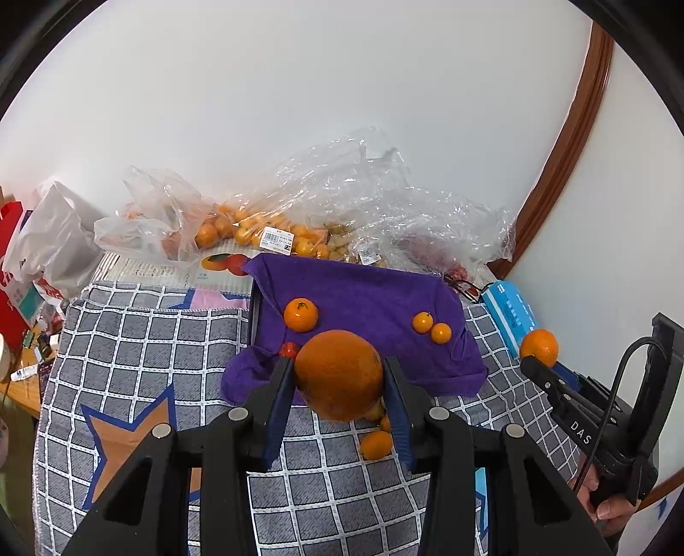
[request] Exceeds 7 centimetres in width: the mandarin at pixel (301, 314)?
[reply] Nope.
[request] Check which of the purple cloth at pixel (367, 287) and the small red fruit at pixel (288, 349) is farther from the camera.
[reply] The purple cloth.
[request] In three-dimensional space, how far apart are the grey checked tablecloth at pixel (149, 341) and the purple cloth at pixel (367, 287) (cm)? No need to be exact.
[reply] 33 centimetres.
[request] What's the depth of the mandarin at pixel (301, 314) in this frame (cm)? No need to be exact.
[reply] 31 centimetres.
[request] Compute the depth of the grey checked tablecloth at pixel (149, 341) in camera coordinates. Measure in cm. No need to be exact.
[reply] 26 centimetres.
